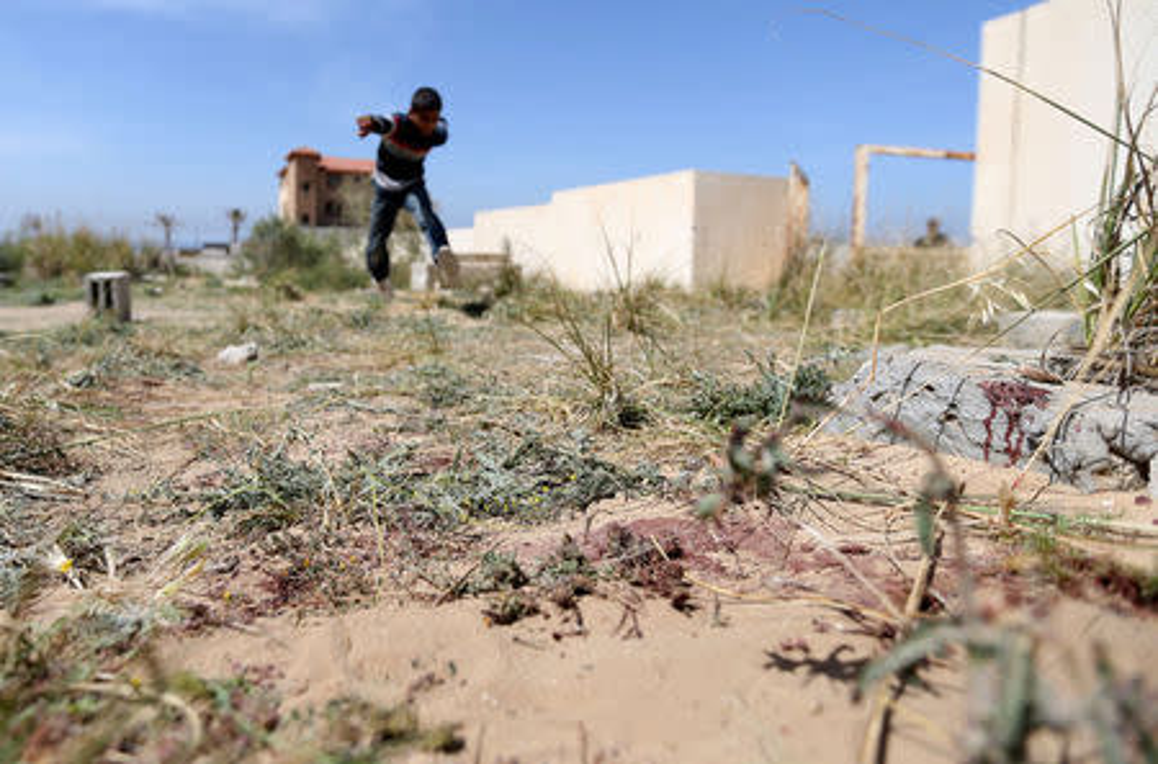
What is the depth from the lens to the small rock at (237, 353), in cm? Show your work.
Edges: (216, 357), (259, 350)
True size across the line of sight ≈ 23.3 cm
Size in pixels = √((259 − 216)² + (357 − 350)²) = 44 px
Focal length ≈ 740 px
Distance = focal length × true size / size in pixels = 740 × 23.3 / 44 = 391.9 cm
